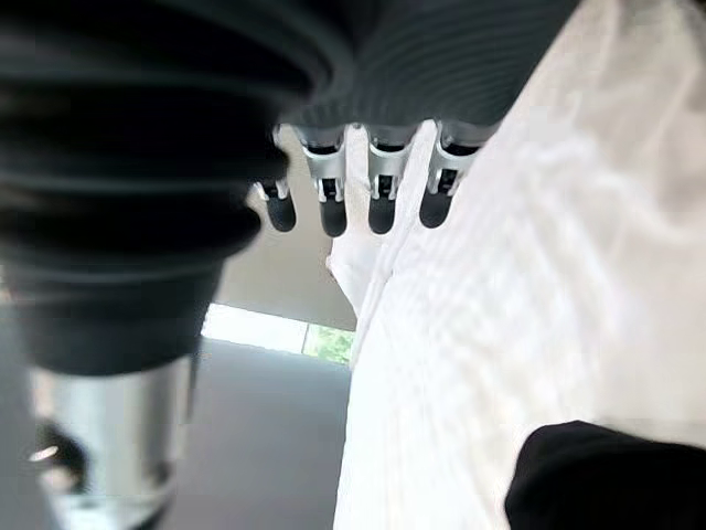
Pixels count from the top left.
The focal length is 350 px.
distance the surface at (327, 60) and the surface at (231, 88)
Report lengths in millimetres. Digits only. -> 19
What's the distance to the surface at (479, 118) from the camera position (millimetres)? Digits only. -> 102
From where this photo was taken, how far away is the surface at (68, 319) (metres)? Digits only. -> 0.068
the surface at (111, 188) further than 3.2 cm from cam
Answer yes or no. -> Yes
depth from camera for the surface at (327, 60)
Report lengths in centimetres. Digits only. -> 6.1
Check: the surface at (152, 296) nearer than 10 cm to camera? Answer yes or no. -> Yes
